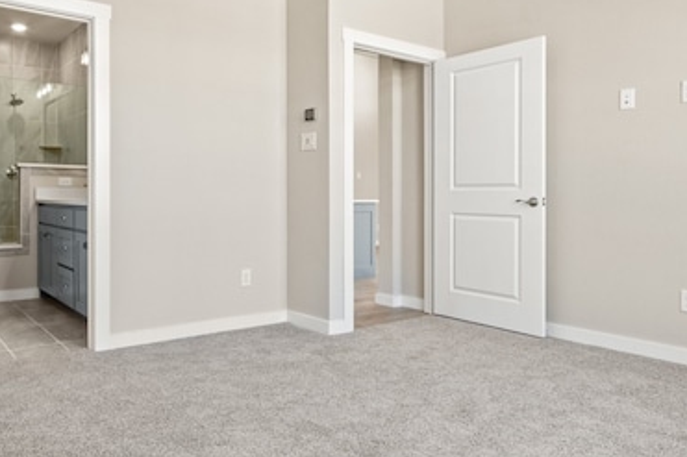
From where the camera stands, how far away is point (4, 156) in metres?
5.42

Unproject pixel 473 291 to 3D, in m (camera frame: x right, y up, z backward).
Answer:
(0.90, -0.44, -4.36)

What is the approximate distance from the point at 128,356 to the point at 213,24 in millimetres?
2135

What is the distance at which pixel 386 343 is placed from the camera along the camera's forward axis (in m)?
3.74

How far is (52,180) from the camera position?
17.7 feet

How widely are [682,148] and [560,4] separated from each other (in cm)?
120

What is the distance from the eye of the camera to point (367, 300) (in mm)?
5241

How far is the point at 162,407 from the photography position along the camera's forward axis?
98.4 inches

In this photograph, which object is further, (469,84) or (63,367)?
(469,84)

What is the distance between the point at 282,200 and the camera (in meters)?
4.21

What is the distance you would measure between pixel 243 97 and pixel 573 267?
94.7 inches

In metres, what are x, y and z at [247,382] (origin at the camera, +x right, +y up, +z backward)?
(-0.47, -0.73, -2.88)

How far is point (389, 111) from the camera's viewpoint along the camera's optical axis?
16.3ft

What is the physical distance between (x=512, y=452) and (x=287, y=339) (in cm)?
181

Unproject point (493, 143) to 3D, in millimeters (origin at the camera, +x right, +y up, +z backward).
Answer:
(1016, 593, -4174)

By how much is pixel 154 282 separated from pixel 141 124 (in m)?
0.97

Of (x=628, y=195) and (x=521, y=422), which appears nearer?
(x=521, y=422)

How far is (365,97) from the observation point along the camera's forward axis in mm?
7340

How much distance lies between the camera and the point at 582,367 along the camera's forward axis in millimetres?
3324

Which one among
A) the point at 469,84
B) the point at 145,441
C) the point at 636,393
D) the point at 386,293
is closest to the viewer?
the point at 145,441

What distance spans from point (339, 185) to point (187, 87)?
1166 mm

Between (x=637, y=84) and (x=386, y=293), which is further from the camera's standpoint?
(x=386, y=293)

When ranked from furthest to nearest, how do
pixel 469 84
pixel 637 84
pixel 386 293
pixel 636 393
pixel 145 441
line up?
pixel 386 293 → pixel 469 84 → pixel 637 84 → pixel 636 393 → pixel 145 441
